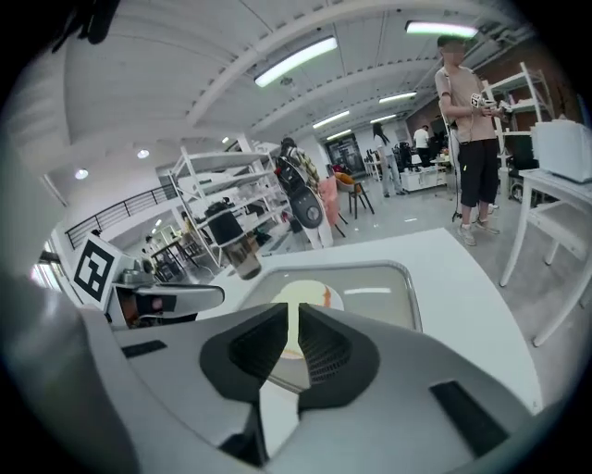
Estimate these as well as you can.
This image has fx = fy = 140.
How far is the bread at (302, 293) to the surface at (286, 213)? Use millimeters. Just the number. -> 3401
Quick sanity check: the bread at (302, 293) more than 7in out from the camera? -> Yes
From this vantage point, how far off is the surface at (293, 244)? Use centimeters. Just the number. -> 231.2
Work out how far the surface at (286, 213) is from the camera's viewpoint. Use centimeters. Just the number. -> 357.2
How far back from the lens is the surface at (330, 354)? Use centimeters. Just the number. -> 7.0
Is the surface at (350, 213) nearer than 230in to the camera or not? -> Yes
